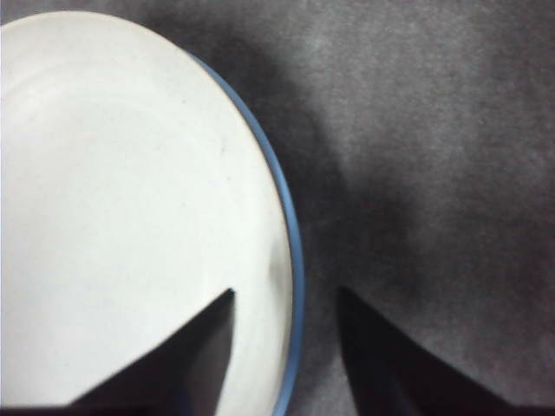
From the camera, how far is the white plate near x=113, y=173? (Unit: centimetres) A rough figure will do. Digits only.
17
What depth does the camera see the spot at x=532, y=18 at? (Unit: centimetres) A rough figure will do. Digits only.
12
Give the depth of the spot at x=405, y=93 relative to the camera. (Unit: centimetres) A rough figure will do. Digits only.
13
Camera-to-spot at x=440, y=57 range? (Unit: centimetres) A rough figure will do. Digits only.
13
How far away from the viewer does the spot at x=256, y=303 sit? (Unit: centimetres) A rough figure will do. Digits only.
13
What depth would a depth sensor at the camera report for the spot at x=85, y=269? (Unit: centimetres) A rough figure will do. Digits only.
17
